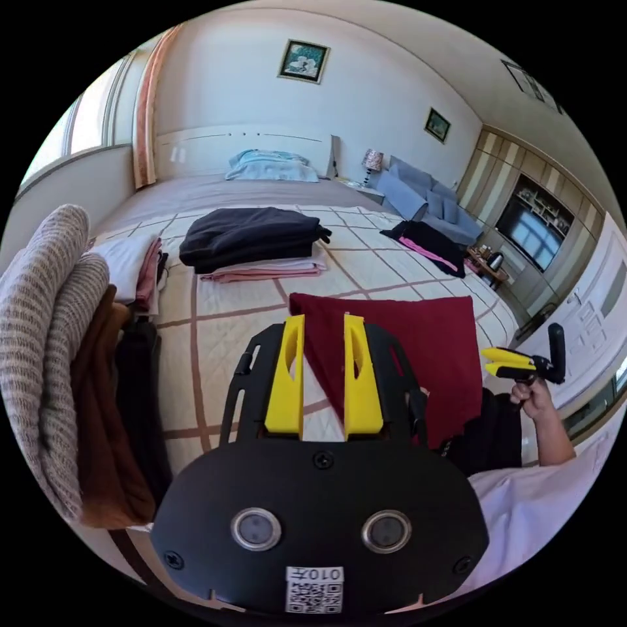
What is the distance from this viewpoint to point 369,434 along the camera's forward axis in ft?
0.20

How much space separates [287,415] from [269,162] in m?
1.68

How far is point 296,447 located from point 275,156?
1807 millimetres

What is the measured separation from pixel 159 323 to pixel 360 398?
347mm

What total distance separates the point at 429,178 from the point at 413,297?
277.0 centimetres

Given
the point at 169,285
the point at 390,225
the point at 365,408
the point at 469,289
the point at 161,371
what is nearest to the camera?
the point at 365,408

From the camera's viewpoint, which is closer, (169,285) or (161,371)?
(161,371)

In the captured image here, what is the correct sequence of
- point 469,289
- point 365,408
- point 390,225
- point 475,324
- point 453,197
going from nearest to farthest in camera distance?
point 365,408
point 475,324
point 469,289
point 390,225
point 453,197

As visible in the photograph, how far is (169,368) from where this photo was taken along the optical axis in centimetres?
21.3

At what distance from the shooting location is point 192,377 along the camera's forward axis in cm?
21.4

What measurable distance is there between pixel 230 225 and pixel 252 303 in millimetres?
191

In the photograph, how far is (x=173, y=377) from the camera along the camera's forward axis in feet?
0.68

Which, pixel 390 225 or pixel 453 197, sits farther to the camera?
pixel 453 197

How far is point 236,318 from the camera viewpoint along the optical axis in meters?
0.29

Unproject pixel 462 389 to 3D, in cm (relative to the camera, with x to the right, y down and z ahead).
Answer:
(28.4, 13.4, 27.0)

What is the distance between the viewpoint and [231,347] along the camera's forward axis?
25.5 cm

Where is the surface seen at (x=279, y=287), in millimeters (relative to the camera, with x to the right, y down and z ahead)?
(-72, -64, 359)

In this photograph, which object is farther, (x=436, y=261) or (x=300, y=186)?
(x=300, y=186)

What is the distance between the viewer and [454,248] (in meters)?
0.66

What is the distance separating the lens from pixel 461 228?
7.062 ft

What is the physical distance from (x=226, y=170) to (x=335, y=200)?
116.3 centimetres

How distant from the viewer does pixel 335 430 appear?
21.1cm

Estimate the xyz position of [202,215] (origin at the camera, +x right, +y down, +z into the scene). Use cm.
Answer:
(-42.3, -39.4, 54.8)
